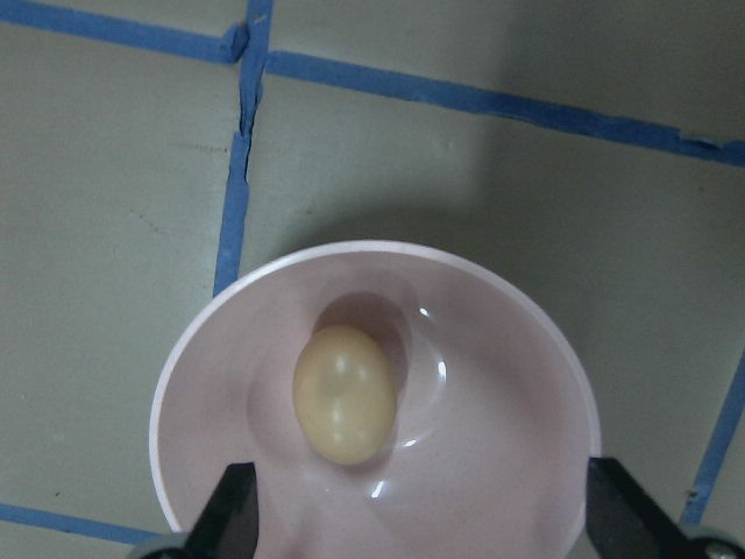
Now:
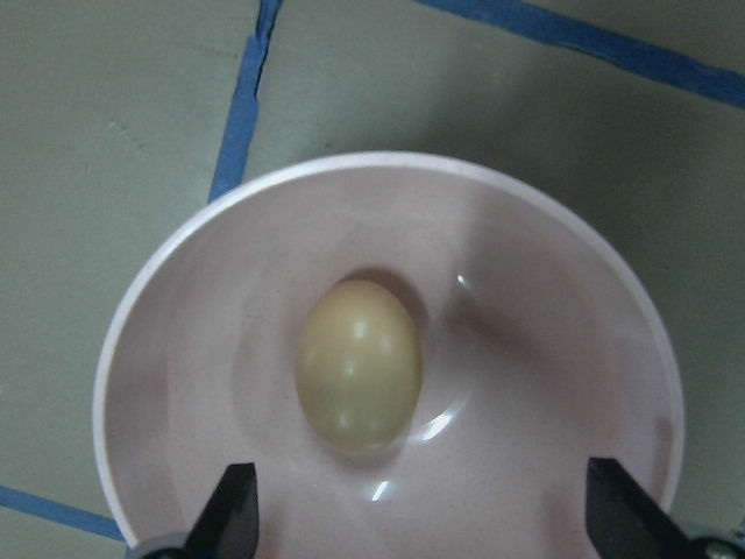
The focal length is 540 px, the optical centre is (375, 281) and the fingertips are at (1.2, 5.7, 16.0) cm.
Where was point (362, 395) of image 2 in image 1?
[350, 415]
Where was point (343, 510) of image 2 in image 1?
[354, 507]
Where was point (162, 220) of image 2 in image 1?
[180, 286]
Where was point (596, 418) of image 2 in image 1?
[542, 416]
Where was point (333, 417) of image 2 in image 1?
[330, 433]
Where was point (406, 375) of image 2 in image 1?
[382, 395]
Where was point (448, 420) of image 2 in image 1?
[427, 426]
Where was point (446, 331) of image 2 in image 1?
[416, 354]
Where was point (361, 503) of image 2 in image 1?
[367, 500]
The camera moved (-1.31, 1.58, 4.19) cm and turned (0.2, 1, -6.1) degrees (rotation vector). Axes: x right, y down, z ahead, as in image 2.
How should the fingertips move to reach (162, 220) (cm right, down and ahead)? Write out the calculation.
In image 1: (180, 286)
Lens distortion: small
Without the rotation = (180, 286) rotated by (-0.2, -1, 6.1) degrees = (170, 267)
Shift in y = 267 - 220 = 47 px
Pixels from centre = 267 - 281 = -14 px
Depth = (focal length * move down - pixels from centre * move ahead) / shift = (540 * 1.58 - (-14) * 4.19) / 47 = (853.2 - (-58.66)) / 47 = 911.86 / 47 = 19.4 cm
Right of the camera = (x - centre x) * depth / focal length = (162 - 375) * 19.4 / 540 = -7.7 cm
Down from the camera = (y - centre y) * depth / focal length = (220 - 281) * 19.4 / 540 = -2.2 cm
From the fingertips = (right, down, depth) - fingertips = (-7.7, -2.2, 19.4) - (1.2, 5.7, 16.0) = (-8.9, -7.9, 3.4) cm
Between the fingers? no
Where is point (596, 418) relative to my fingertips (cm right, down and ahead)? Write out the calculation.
In image 1: (542, 416)
Lens distortion: small
Without the rotation = (542, 416) rotated by (-0.2, -1, 6.1) degrees = (517, 434)
Shift in x = 517 - 596 = -79 px
Pixels from centre = 517 - 375 = 142 px
Depth = (focal length * move right - pixels from centre * move ahead) / shift = (540 * (-1.31) - 142 * 4.19) / (-79) = (-707.4 - 594.98) / (-79) = -1302.38 / (-79) = 16.5 cm
Right of the camera = (x - centre x) * depth / focal length = (596 - 375) * 16.5 / 540 = 6.8 cm
Down from the camera = (y - centre y) * depth / focal length = (418 - 281) * 16.5 / 540 = 4.2 cm
From the fingertips = (right, down, depth) - fingertips = (6.8, 4.2, 16.5) - (1.2, 5.7, 16.0) = (5.6, -1.5, 0.5) cm
Between the fingers? no
